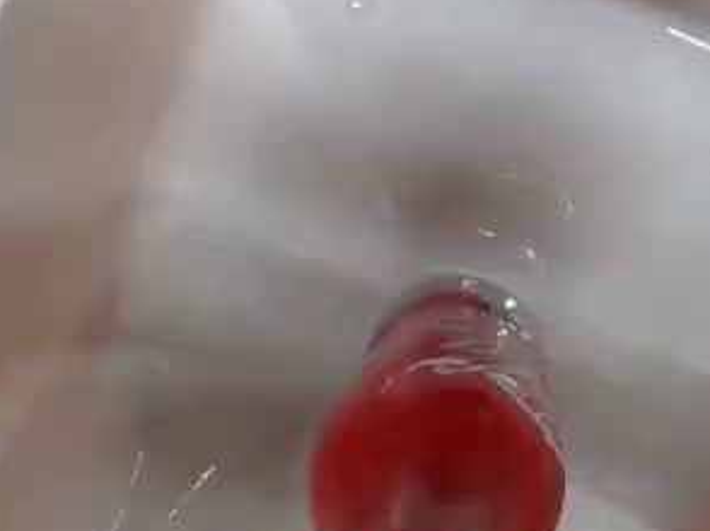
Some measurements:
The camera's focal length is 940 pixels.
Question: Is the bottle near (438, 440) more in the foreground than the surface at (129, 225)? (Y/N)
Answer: Y

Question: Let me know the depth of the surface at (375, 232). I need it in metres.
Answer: It's about 0.281 m away.

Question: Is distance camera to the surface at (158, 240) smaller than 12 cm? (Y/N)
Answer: N

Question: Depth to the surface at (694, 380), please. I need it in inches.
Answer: It's roughly 10.6 in from the lens.

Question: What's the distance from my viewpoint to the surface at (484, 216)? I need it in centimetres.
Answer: I'd estimate 27.2 cm.

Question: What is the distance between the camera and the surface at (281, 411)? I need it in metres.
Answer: I'd say 0.302 m.

